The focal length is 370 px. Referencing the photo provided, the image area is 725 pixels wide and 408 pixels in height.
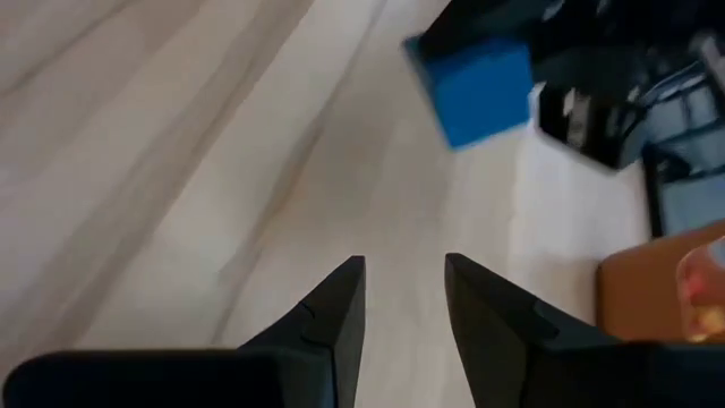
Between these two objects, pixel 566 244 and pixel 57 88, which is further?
pixel 566 244

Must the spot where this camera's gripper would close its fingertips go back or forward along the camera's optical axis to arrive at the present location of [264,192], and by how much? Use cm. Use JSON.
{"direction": "forward", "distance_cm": 8.8}

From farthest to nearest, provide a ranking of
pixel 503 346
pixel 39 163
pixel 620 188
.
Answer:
pixel 620 188
pixel 39 163
pixel 503 346

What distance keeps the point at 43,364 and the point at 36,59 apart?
0.177m

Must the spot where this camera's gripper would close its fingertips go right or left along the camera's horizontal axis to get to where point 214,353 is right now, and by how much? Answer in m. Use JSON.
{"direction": "left", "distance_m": 0.025}

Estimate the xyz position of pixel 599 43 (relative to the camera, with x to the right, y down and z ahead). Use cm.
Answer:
(9.2, -6.4, 14.2)

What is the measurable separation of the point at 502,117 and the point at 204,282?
144mm

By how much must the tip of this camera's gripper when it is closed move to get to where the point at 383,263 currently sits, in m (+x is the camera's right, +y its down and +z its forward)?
(0.001, 0.018, 0.123)

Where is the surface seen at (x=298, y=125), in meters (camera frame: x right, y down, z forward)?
(-0.041, -0.049, 0.223)

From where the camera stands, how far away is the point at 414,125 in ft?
0.942

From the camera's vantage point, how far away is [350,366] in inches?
3.03

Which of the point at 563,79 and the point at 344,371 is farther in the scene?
the point at 563,79

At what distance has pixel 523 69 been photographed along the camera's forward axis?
11.9 cm

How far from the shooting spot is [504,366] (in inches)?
2.46

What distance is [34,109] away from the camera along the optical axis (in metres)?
0.148

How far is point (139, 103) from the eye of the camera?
17.3 centimetres

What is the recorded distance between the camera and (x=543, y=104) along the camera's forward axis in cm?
21.5

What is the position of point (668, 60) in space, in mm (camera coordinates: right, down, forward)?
(125, -60, 150)

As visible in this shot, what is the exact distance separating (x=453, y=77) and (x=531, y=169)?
0.298m

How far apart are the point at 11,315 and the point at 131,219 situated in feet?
0.164

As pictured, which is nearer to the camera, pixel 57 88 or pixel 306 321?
pixel 306 321

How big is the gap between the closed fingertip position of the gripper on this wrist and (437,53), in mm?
74

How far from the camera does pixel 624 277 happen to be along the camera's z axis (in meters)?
0.361

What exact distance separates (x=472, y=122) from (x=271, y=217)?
0.117 metres

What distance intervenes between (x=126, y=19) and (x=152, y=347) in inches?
6.15

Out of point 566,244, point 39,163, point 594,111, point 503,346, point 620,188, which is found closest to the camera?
point 503,346

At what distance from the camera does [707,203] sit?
349.9 centimetres
